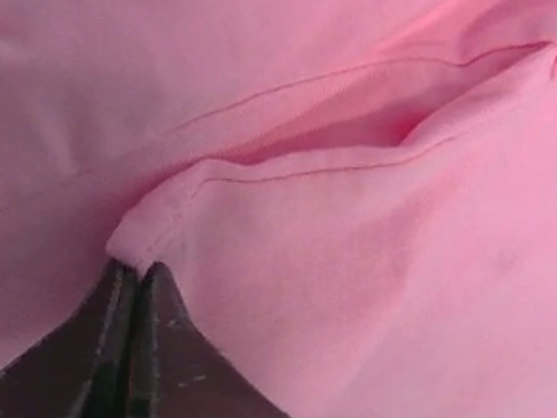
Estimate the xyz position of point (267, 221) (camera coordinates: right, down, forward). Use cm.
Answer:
(-0.3, 0.3, 16.3)

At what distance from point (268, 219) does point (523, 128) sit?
7.0 cm

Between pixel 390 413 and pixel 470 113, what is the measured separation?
0.088 m

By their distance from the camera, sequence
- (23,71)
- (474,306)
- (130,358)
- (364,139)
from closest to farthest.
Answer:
(130,358), (23,71), (364,139), (474,306)

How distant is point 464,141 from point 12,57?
10.4cm

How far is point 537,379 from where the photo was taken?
23.5 cm

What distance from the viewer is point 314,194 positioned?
0.165m

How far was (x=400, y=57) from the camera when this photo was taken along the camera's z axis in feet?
0.547

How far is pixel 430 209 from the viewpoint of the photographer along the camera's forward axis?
183 mm

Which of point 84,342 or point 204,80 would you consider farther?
point 204,80

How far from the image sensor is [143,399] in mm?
81

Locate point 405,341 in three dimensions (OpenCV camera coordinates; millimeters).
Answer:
(33, 35, 203)

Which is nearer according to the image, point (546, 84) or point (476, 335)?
point (546, 84)

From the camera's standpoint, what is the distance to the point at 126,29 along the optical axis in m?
0.131

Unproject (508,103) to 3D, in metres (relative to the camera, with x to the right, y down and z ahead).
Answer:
(0.051, -0.024, 0.177)

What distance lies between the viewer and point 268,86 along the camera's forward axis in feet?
0.500

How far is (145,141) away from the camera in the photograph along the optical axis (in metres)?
0.143

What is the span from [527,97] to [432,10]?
0.111ft

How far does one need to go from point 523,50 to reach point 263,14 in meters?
0.067

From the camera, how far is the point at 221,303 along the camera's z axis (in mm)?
165

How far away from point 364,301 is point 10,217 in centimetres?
8.7

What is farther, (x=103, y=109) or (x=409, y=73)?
(x=409, y=73)

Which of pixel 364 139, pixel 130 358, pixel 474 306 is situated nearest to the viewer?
pixel 130 358
